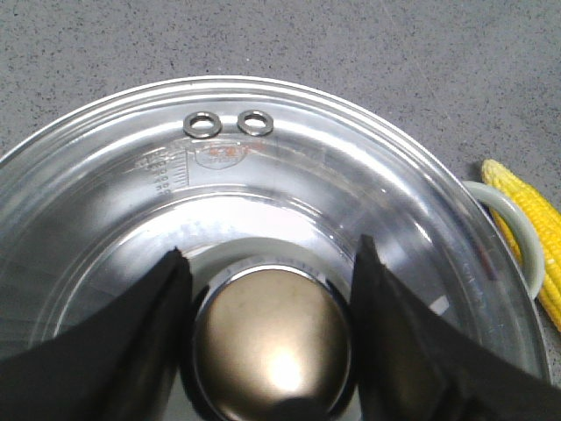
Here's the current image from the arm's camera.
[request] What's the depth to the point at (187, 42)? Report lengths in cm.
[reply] ~38.1 cm
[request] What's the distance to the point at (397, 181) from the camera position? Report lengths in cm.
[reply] ~21.1 cm
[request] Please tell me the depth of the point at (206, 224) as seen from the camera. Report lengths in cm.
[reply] ~22.0 cm
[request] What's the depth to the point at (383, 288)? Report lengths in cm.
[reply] ~9.9 cm
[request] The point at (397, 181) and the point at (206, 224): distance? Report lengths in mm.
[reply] ~98 mm
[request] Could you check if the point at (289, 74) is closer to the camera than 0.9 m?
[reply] yes
